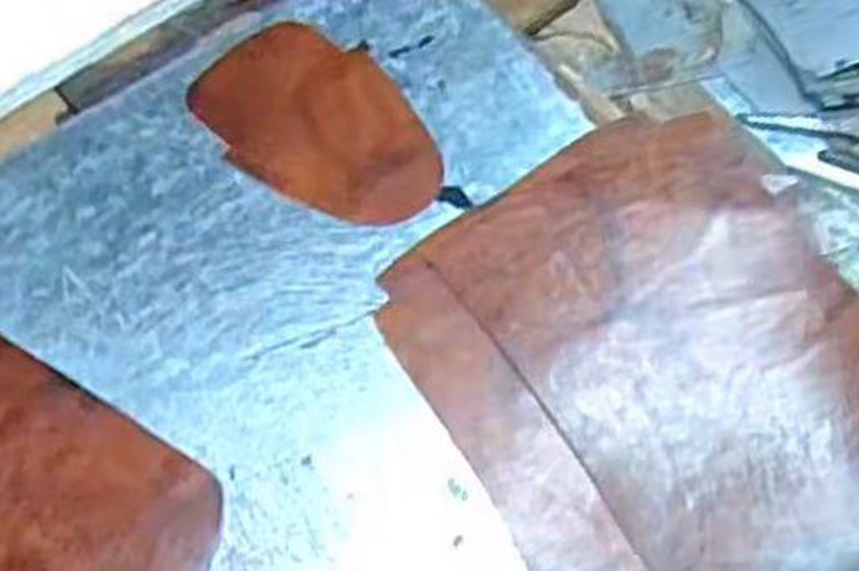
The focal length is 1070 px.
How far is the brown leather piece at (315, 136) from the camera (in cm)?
62.8
